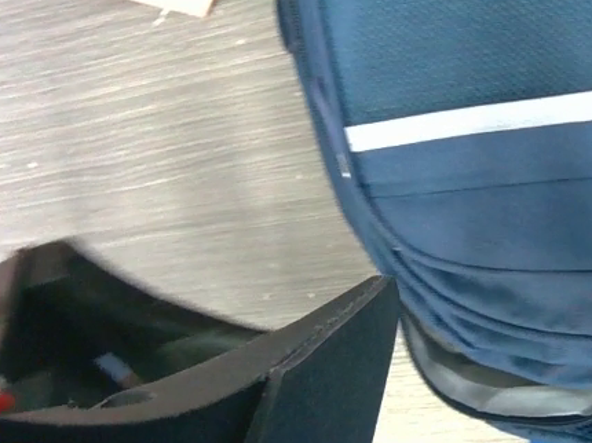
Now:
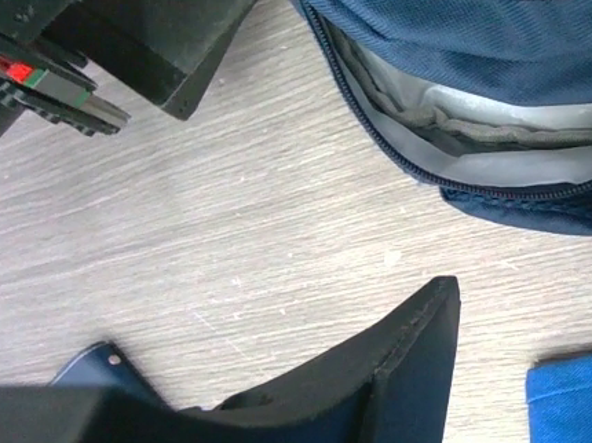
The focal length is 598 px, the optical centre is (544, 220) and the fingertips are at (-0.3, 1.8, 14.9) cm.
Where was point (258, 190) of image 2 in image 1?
[314, 189]
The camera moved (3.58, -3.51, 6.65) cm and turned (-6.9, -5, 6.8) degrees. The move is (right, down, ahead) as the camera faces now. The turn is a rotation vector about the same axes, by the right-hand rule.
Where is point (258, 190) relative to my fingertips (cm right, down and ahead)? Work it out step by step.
Match in image 1: (314, 189)
Lens distortion: small
With the camera's turn undone = (314, 189) rotated by (6.9, 5, -6.8) degrees = (364, 142)
Parallax in x = 364 - 258 = 106 px
Pixels from centre = 364 - 544 = -180 px
Depth = (focal length * move right - pixels from centre * move ahead) / parallax = (598 * 3.58 - (-180) * 6.65) / 106 = (2140.84 - (-1197)) / 106 = 3337.84 / 106 = 31.5 cm
Right of the camera = (x - centre x) * depth / focal length = (258 - 544) * 31.5 / 598 = -15.1 cm
Down from the camera = (y - centre y) * depth / focal length = (190 - 220) * 31.5 / 598 = -1.6 cm
Offset = (right, down, depth) - fingertips = (-15.1, -1.6, 31.5) - (-0.3, 1.8, 14.9) = (-14.8, -3.4, 16.6) cm
If I closed now, would that point be between the fingertips? no
